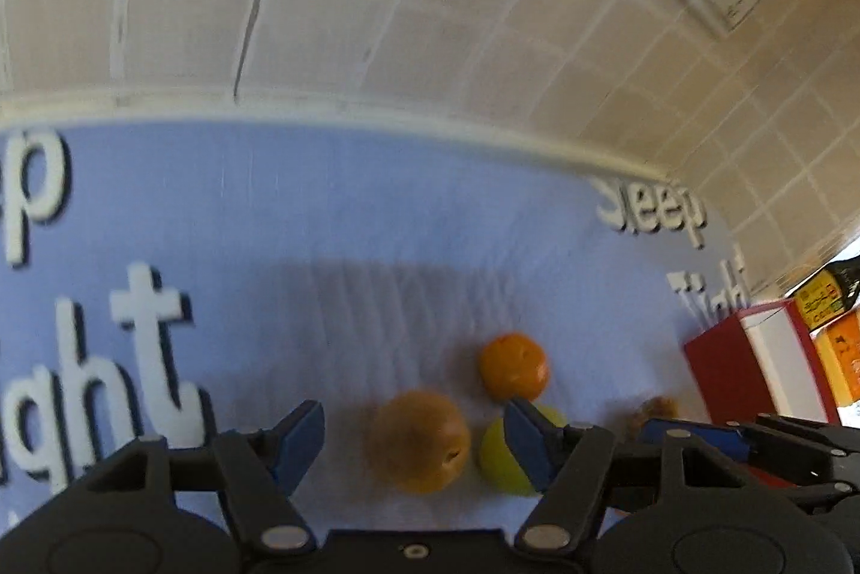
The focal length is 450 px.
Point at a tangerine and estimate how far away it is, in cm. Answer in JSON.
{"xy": [514, 367], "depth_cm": 22.1}
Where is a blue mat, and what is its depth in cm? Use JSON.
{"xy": [354, 217], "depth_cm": 24.5}
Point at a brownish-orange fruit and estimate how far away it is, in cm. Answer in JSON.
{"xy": [421, 442], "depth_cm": 16.8}
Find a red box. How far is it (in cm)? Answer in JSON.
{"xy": [737, 361], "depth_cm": 29.0}
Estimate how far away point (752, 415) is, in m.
0.275
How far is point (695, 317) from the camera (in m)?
0.378
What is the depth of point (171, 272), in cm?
18.4
